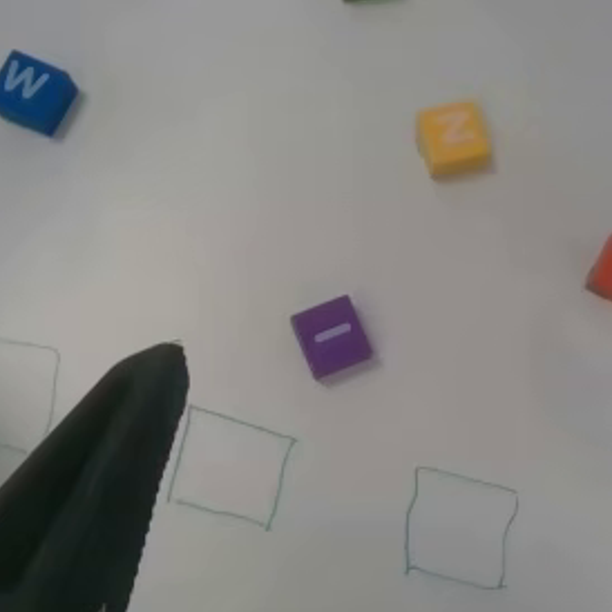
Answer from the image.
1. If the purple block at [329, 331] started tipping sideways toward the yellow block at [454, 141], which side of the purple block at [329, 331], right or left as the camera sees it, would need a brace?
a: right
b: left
a
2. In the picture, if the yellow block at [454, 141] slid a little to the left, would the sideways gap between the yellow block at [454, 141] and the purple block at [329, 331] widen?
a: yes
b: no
b
